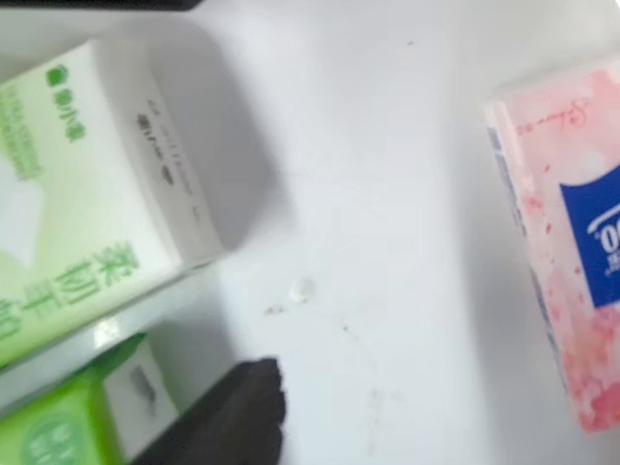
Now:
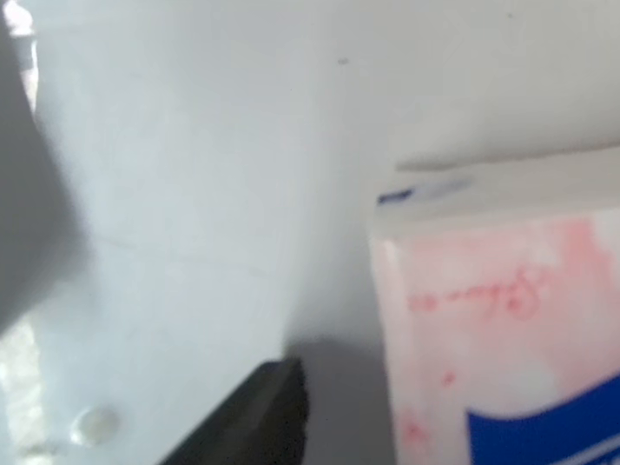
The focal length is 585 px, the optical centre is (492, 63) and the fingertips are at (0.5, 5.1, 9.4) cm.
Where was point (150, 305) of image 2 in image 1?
[330, 211]
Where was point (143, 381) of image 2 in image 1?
[327, 259]
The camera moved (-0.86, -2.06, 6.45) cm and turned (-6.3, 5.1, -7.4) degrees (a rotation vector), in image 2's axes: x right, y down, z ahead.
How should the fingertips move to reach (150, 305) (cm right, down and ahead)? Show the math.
Match in image 1: (330, 211)
Lens distortion: small
With the camera's turn undone = (330, 211) rotated by (6.3, -5.1, 7.4) degrees = (262, 122)
Shift in y = 122 - 305 = -183 px
Pixels from centre = 122 - 63 = 59 px
Depth = (focal length · move down - pixels from centre · move ahead) / shift = (585 · (-2.06) - 59 · 6.45) / (-183) = (-1205.1 - 380.55) / (-183) = -1585.65 / (-183) = 8.7 cm
Right of the camera ≈ -5.1 cm
Down from the camera ≈ 3.4 cm
From the fingertips = (right, down, depth) - fingertips = (-5.1, 3.4, 8.7) - (0.5, 5.1, 9.4) = (-5.6, -1.7, -0.7) cm
If I closed now, would that point be between the fingertips? no
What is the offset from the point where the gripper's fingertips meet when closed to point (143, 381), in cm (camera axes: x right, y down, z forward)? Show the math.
Match in image 1: (327, 259)
Lens distortion: small
With the camera's turn undone = (327, 259) rotated by (6.3, -5.1, 7.4) degrees = (255, 169)
Shift in y = 169 - 381 = -212 px
Pixels from centre = 169 - 63 = 106 px
Depth = (focal length · move down - pixels from centre · move ahead) / shift = (585 · (-2.06) - 106 · 6.45) / (-212) = (-1205.1 - 683.7) / (-212) = -1888.8 / (-212) = 8.9 cm
Right of the camera ≈ -5.4 cm
Down from the camera ≈ 4.5 cm
From the fingertips = (right, down, depth) - fingertips = (-5.4, 4.5, 8.9) - (0.5, 5.1, 9.4) = (-5.9, -0.6, -0.5) cm
If I closed now, would that point be between the fingertips? no
